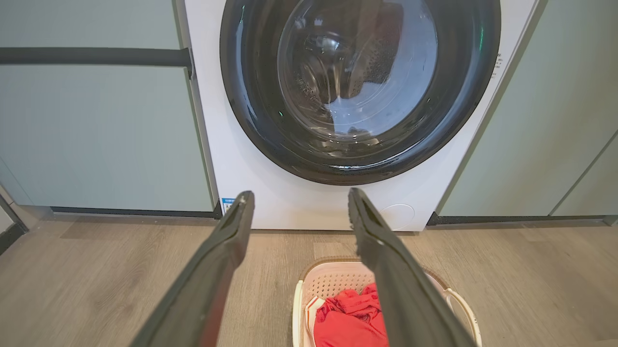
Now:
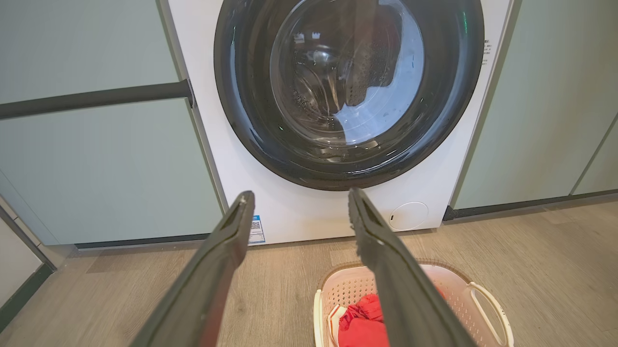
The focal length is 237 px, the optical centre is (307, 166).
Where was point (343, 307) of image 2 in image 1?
[321, 299]
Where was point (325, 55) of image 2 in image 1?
[334, 43]
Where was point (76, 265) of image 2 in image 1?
[49, 228]
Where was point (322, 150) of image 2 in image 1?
[323, 143]
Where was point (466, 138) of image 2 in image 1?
[463, 147]
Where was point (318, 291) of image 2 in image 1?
[300, 282]
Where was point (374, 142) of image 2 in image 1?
[376, 140]
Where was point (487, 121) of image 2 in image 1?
[485, 134]
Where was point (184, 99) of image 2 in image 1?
[183, 69]
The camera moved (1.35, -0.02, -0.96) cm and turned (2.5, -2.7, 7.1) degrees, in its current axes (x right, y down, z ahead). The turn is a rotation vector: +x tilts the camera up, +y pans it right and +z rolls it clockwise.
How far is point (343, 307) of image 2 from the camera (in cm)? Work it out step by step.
Same point in image 1: (321, 299)
Lens distortion: small
Without the rotation = (321, 299) rotated by (-2.5, 2.7, -7.1) degrees = (350, 310)
Shift in x = 350 - 343 = 7 px, too small to triangulate
Depth by eye ≈ 49.5 cm
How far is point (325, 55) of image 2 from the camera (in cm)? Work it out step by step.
Same point in image 1: (334, 43)
Lens distortion: small
Without the rotation = (334, 43) rotated by (-2.5, 2.7, -7.1) degrees = (330, 52)
Shift in x = 330 - 325 = 5 px, too small to triangulate
Depth by eye ≈ 45.2 cm
